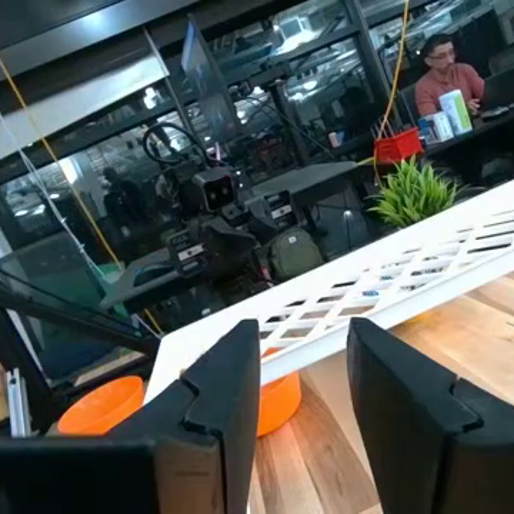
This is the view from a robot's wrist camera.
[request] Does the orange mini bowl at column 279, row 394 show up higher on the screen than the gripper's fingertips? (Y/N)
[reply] N.
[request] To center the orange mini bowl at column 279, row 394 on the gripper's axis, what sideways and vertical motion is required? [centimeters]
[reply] Move 0.9 cm to the right and 24.6 cm down.
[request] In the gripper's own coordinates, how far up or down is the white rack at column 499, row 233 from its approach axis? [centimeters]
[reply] The TCP, moving up or down in the tool frame to center on the white rack at column 499, row 233, needs to go 4.5 cm down.
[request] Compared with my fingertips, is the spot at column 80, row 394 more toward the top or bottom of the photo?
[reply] The spot at column 80, row 394 is closer to the bottom edge than the fingertips.
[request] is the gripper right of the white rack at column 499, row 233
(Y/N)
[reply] N
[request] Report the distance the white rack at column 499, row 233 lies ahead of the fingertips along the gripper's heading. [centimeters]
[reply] I'd say 22.7 cm.
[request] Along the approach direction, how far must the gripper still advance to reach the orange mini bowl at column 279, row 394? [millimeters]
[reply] Estimated 304 mm.
